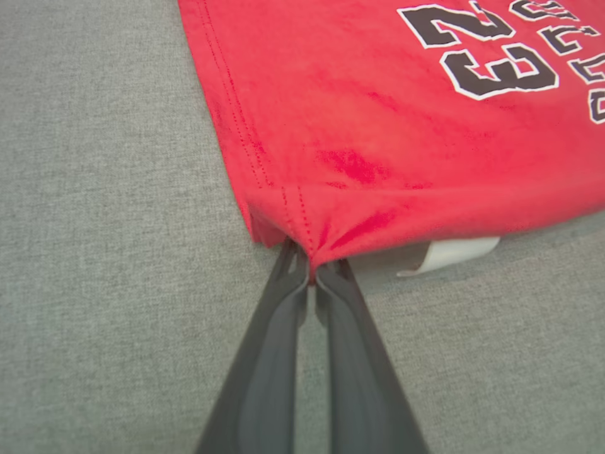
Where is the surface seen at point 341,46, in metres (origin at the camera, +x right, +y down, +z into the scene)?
(0.025, -0.114, 0.190)

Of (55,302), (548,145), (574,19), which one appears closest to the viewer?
(55,302)

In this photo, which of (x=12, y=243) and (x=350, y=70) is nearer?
(x=12, y=243)

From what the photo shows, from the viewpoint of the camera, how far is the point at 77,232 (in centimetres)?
13.4

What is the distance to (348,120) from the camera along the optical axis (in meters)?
0.167

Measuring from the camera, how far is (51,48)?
174mm

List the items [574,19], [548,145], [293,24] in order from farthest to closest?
[574,19] → [293,24] → [548,145]

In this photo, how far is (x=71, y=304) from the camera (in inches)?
4.90

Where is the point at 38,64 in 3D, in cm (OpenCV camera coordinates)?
(-15.4, -9.5, 16.8)

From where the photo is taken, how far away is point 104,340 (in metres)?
0.122

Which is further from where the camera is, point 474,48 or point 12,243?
point 474,48

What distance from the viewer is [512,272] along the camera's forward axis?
146mm

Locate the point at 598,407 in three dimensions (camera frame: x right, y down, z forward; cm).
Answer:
(13.5, 8.3, 13.5)

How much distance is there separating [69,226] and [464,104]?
21.8 centimetres

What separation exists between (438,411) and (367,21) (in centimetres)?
22.9

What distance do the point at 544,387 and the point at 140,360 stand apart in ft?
0.568

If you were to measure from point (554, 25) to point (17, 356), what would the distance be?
38.1cm

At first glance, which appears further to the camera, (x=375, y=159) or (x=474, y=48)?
(x=474, y=48)

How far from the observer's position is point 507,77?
19.0 centimetres

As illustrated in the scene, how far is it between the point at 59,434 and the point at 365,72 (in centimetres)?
22.6

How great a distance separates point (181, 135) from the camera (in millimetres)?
155

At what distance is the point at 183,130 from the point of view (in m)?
0.156

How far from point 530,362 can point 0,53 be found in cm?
33.0
